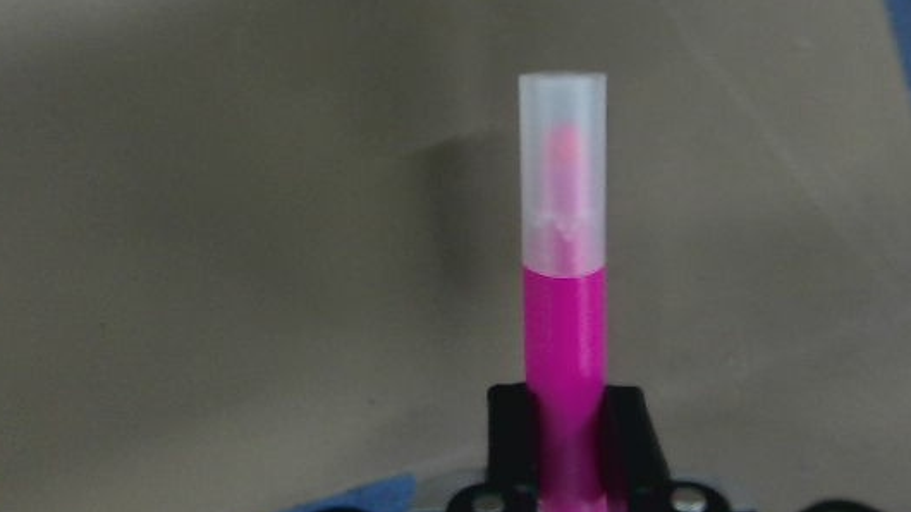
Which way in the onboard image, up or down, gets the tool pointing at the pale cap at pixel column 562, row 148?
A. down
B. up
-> B
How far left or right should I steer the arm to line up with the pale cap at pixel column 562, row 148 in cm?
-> left 0.2cm
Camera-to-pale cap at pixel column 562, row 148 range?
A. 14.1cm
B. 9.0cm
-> A
